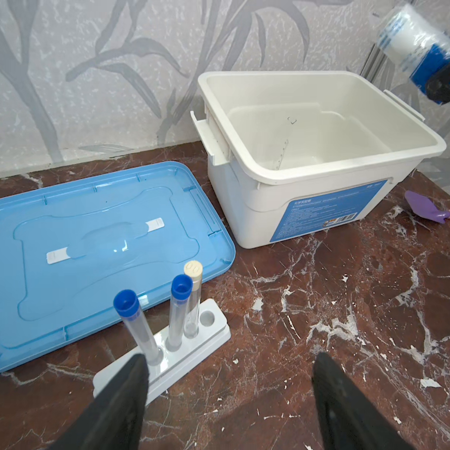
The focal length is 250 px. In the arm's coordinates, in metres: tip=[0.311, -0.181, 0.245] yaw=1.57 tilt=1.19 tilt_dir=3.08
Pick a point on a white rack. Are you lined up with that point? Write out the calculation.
White rack: pixel (210, 334)
Spot straight below the gripper: (198, 430)
Error right in the picture: about 0.006 m
Error up in the picture: about 0.077 m
Picture right, in the arm's axes = (cos(yaw), sin(yaw)) = (cos(1.57), sin(1.57)) = (0.001, 1.000)
Picture up, in the arm's axes = (-sin(yaw), cos(yaw)) = (-1.000, 0.001)
Move = error right * picture right + error up * picture up = 0.006 * (0.001, 1.000) + 0.077 * (-1.000, 0.001) = (-0.077, 0.006) m
New position = tip + move = (0.311, -0.181) + (-0.077, 0.006) = (0.234, -0.175) m
Distance to move = sqrt((-0.077)^2 + 0.006^2) = 0.077 m
Lined up (within 0.02 m)? 0.077 >= 0.02, so no
